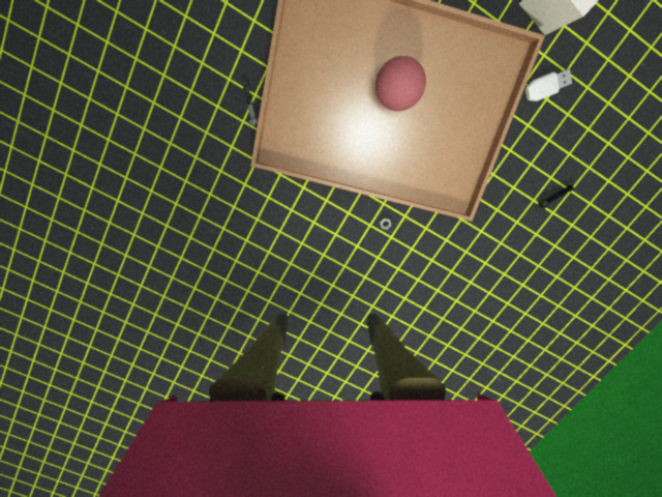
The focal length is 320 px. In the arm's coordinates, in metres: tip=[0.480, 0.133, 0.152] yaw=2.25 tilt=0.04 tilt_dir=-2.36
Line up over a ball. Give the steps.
Ball: at (400, 83)
Where the gripper would land: (328, 238)
Offset right in the picture ≈ 0.055 m
Offset up in the picture ≈ 0.135 m
Picture right, in the arm's axes = (cos(yaw), sin(yaw)) = (cos(2.25), sin(2.25)) = (-0.628, 0.778)
Picture up, in the arm's axes = (-sin(yaw), cos(yaw)) = (-0.778, -0.628)
Move = offset right * picture right + offset up * picture up = 0.055 * (-0.628, 0.778) + 0.135 * (-0.778, -0.628) = (-0.140, -0.042) m
Goal = tip + move = (0.480, 0.133) + (-0.140, -0.042) = (0.340, 0.091) m
Distance to move = sqrt((-0.140)^2 + (-0.042)^2) = 0.146 m
Already lined up (within 0.02 m)? 0.146 >= 0.02, so no
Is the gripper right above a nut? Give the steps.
Nut: at (387, 226)
Where the gripper would land: (328, 238)
Offset right in the picture ≈ 0.058 m
Offset up in the picture ≈ 0.014 m
Picture right, in the arm's axes = (cos(yaw), sin(yaw)) = (cos(2.25), sin(2.25)) = (-0.628, 0.778)
Picture up, in the arm's axes = (-sin(yaw), cos(yaw)) = (-0.778, -0.628)
Move = offset right * picture right + offset up * picture up = 0.058 * (-0.628, 0.778) + 0.014 * (-0.778, -0.628) = (-0.047, 0.036) m
Goal = tip + move = (0.480, 0.133) + (-0.047, 0.036) = (0.433, 0.169) m
Distance to move = sqrt((-0.047)^2 + 0.036^2) = 0.059 m
Lined up (within 0.02 m)? 0.059 >= 0.02, so no
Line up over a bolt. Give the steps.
Bolt: at (249, 106)
Where the gripper would land: (328, 238)
Offset right in the picture ≈ -0.068 m
Offset up in the picture ≈ 0.121 m
Picture right, in the arm's axes = (cos(yaw), sin(yaw)) = (cos(2.25), sin(2.25)) = (-0.628, 0.778)
Picture up, in the arm's axes = (-sin(yaw), cos(yaw)) = (-0.778, -0.628)
Move = offset right * picture right + offset up * picture up = -0.068 * (-0.628, 0.778) + 0.121 * (-0.778, -0.628) = (-0.051, -0.129) m
Goal = tip + move = (0.480, 0.133) + (-0.051, -0.129) = (0.429, 0.004) m
Distance to move = sqrt((-0.051)^2 + (-0.129)^2) = 0.139 m
Already lined up (within 0.02 m)? 0.139 >= 0.02, so no
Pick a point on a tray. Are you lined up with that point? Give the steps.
Tray: at (374, 142)
Where the gripper would land: (328, 238)
Offset right in the picture ≈ 0.042 m
Offset up in the picture ≈ 0.092 m
Picture right, in the arm's axes = (cos(yaw), sin(yaw)) = (cos(2.25), sin(2.25)) = (-0.628, 0.778)
Picture up, in the arm's axes = (-sin(yaw), cos(yaw)) = (-0.778, -0.628)
Move = offset right * picture right + offset up * picture up = 0.042 * (-0.628, 0.778) + 0.092 * (-0.778, -0.628) = (-0.098, -0.025) m
Goal = tip + move = (0.480, 0.133) + (-0.098, -0.025) = (0.382, 0.108) m
Distance to move = sqrt((-0.098)^2 + (-0.025)^2) = 0.101 m
Lined up (within 0.02 m)? 0.101 >= 0.02, so no
